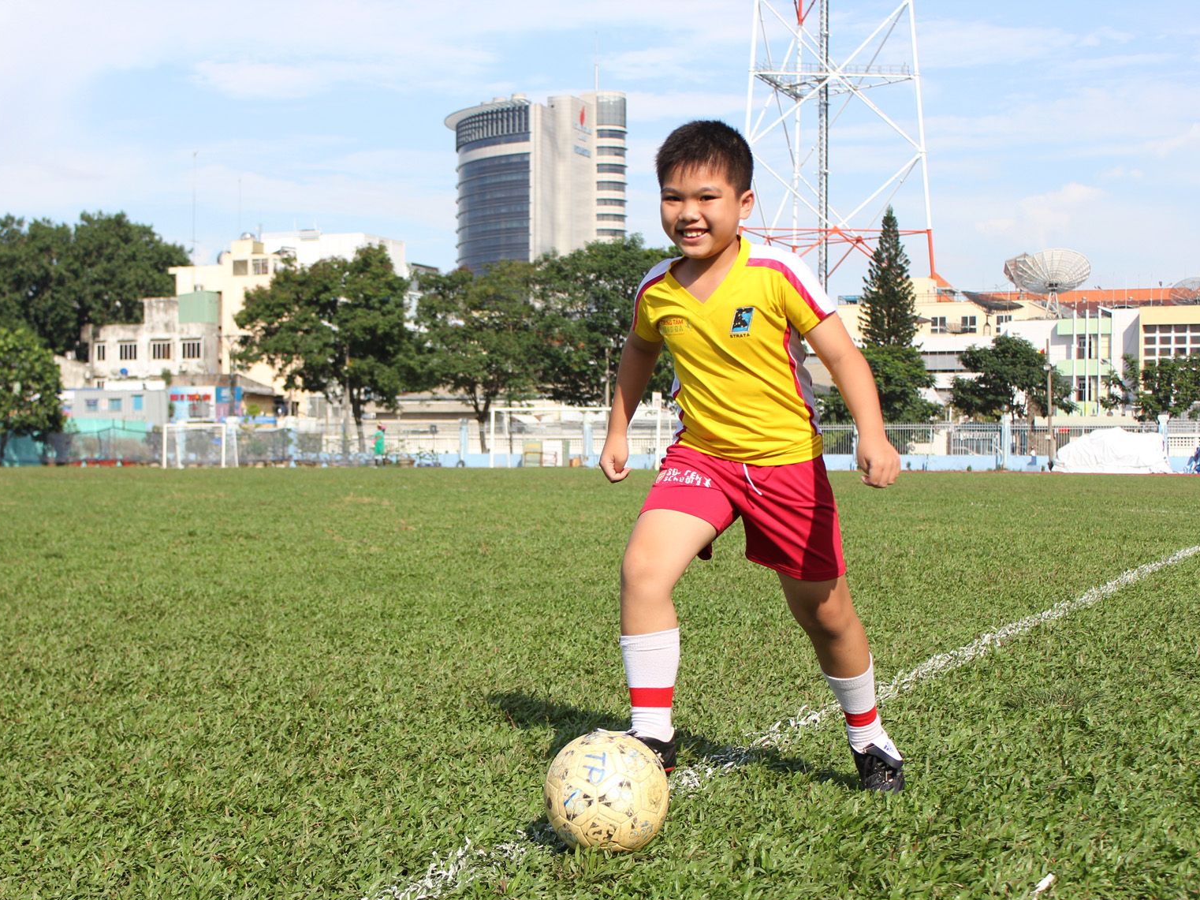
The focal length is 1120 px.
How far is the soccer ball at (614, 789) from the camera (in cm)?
261.1
